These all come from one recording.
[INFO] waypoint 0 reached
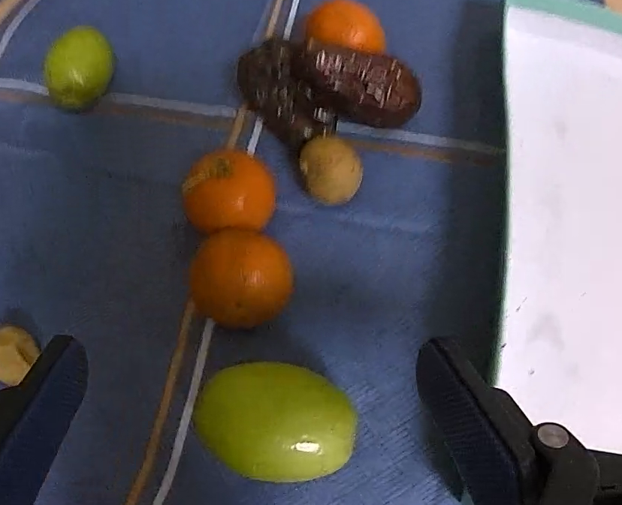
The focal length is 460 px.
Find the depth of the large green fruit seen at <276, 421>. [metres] 0.126 meters
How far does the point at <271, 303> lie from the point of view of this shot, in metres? 0.152 meters
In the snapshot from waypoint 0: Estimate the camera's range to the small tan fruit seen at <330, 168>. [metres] 0.167 meters
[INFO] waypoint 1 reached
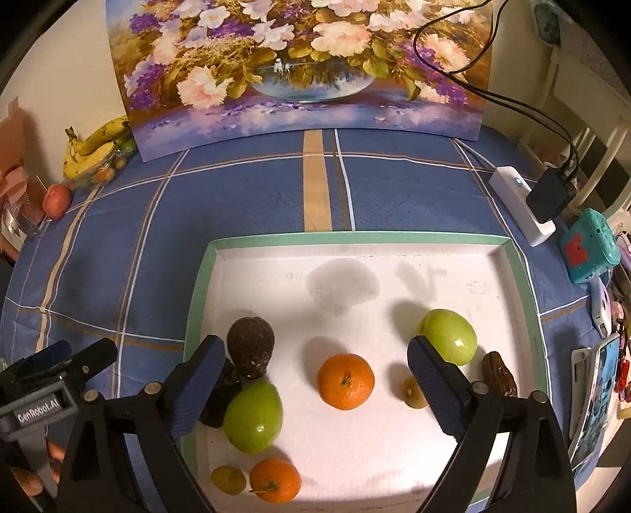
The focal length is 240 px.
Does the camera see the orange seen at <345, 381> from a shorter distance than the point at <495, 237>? yes
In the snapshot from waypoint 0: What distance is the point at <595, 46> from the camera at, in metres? 0.194 meters
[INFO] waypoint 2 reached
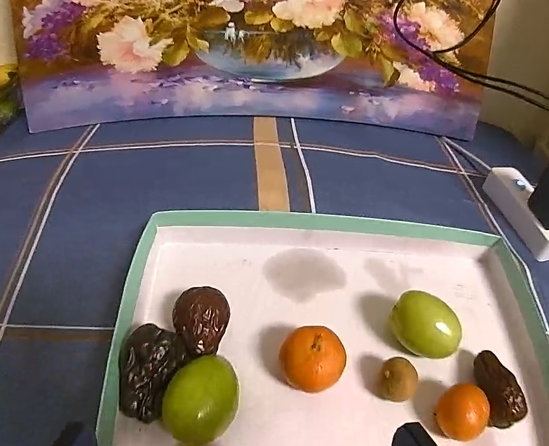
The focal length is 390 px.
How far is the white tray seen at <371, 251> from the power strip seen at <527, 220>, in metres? 0.192 meters
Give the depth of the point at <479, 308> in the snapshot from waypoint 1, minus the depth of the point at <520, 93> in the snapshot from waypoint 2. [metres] -0.330 meters
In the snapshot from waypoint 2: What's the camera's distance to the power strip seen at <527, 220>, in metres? 0.346 meters
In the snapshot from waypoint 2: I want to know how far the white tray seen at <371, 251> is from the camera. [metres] 0.306 meters
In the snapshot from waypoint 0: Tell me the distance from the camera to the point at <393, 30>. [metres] 0.211 meters
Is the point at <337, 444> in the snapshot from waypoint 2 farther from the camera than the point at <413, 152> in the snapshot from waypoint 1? no
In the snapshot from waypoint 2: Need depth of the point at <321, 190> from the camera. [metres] 0.349 meters
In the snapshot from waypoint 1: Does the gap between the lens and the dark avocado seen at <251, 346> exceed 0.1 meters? yes
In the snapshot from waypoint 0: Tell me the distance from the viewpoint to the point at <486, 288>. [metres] 0.166 meters
